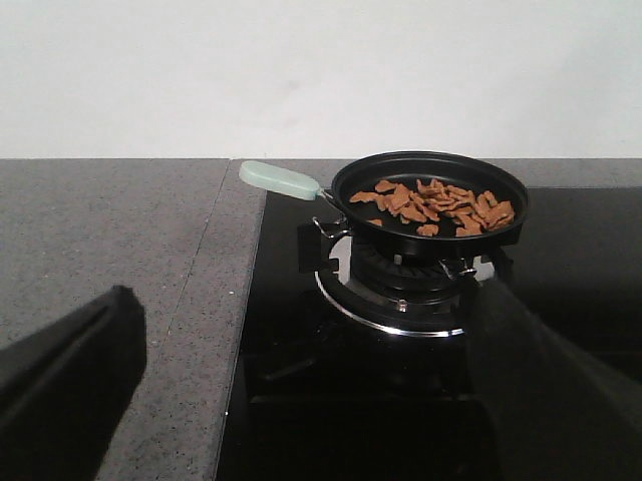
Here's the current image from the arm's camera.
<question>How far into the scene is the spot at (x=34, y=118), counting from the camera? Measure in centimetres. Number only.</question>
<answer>66.2</answer>
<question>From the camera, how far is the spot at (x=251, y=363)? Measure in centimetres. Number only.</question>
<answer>36.7</answer>
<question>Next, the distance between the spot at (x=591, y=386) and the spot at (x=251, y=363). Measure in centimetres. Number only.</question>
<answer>32.0</answer>
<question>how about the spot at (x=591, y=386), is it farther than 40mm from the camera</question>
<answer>Yes.</answer>
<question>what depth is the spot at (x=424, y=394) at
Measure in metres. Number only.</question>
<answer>0.341</answer>
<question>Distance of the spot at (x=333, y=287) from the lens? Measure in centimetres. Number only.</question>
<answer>42.2</answer>
